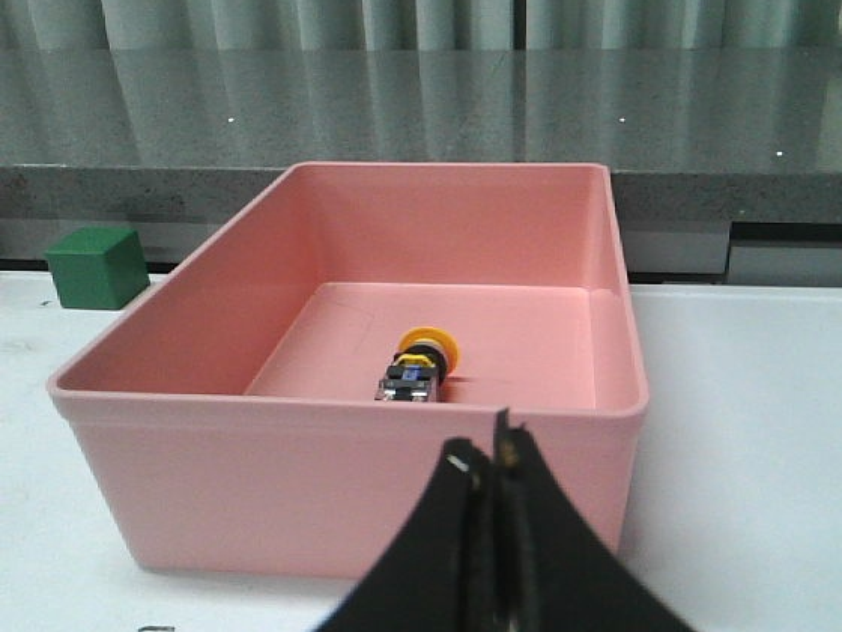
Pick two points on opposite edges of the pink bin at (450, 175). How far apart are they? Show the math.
Actual span ≈ 24.0 cm
Edge pixels: (59, 370), (644, 370)
Apparent span = 644 - 59 = 585 px
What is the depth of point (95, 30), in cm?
124.0
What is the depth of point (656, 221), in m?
0.578
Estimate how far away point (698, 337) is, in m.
0.518
